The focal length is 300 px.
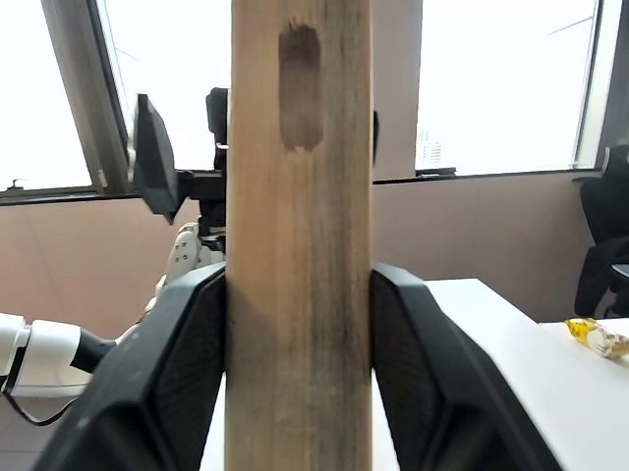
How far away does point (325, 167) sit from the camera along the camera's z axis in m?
0.085

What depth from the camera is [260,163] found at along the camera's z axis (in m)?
0.086

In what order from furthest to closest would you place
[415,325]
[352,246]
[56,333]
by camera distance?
[56,333] → [352,246] → [415,325]

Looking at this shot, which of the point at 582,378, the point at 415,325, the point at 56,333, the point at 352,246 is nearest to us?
the point at 415,325

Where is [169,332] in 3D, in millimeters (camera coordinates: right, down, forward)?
(-28, 17, 62)

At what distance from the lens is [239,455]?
84mm

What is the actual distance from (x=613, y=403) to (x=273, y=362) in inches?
25.93

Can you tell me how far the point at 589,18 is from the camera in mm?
1344

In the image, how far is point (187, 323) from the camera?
65 mm

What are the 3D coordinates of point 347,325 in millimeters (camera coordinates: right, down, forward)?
(12, 20, 83)

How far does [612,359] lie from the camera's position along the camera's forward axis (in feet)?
1.797

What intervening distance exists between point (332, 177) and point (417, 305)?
0.137 ft

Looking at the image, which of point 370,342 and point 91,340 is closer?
point 370,342

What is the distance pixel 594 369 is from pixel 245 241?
0.729 metres

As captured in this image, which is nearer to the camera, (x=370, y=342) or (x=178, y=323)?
(x=178, y=323)

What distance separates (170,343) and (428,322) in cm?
5.4

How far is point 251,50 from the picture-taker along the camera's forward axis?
87mm

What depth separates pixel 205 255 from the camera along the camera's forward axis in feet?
0.928

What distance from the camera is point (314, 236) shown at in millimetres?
84

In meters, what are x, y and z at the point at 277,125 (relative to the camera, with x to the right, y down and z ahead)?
(-0.008, -0.037, 0.086)

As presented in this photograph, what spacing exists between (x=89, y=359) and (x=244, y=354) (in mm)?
341

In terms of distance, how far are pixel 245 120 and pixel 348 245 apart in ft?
0.156

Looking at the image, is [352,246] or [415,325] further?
[352,246]
